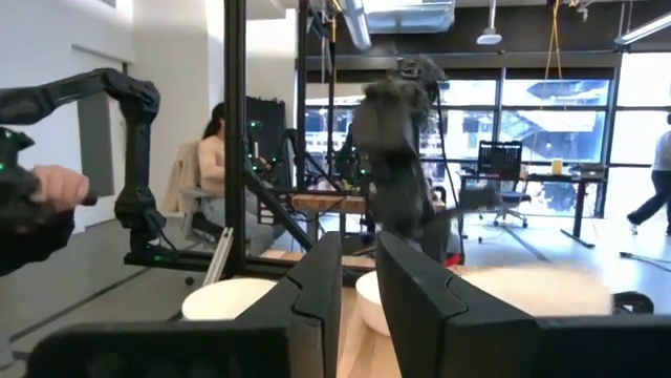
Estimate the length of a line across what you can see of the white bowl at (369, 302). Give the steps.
Actual size ≈ 9.8 cm
Opposite edges: (363, 275), (376, 330)
Apparent size = √((376 − 363)² + (330 − 275)²) = 57 px
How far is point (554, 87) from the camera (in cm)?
405.8
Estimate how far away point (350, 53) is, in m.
4.328
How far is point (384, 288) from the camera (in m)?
0.098
